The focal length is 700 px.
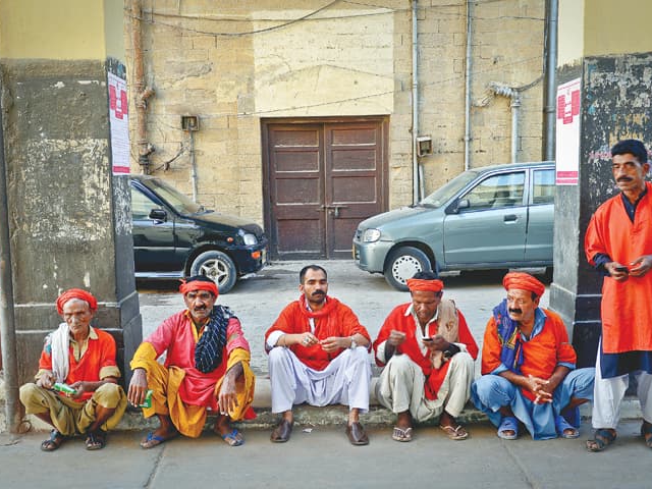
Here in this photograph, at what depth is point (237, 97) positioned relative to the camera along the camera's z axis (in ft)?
38.5

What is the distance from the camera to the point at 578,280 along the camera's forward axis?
4.72 m

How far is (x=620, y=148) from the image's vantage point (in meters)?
4.00

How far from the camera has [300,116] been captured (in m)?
11.7

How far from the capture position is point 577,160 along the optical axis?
470cm

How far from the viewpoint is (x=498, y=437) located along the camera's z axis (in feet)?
14.5

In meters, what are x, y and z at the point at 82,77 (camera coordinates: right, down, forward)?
(-1.57, -1.07, 4.49)

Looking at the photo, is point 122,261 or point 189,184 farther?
point 189,184

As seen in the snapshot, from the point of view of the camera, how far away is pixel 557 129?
506 centimetres

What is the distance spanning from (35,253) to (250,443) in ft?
6.14

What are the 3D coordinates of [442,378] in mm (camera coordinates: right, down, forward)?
(739, 848, 4453)

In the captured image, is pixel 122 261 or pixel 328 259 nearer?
pixel 122 261

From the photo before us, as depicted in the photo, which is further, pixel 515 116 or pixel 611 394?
pixel 515 116

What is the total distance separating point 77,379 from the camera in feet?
14.4

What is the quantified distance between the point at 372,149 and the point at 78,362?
8.32 m

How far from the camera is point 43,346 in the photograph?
15.0ft

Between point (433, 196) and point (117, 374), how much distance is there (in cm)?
644

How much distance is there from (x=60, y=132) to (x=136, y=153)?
750cm

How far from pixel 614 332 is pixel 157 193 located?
266 inches

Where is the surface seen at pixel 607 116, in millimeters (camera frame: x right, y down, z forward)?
(1850, -840, 4628)

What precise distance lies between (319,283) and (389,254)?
4762mm
